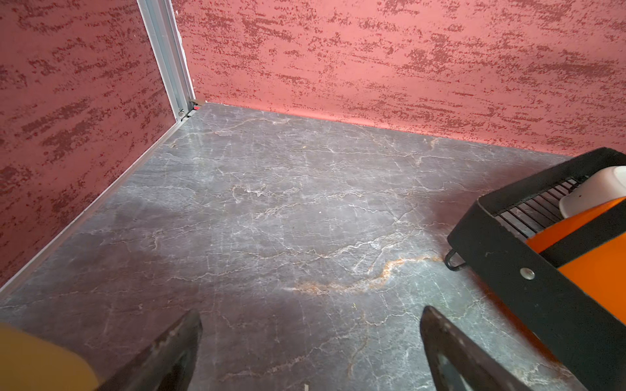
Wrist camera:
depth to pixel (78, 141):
10.5 inches
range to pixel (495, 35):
12.8 inches
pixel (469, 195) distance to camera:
11.9 inches
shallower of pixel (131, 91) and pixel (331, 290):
pixel (331, 290)
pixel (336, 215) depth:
10.0 inches
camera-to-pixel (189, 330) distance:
3.4 inches
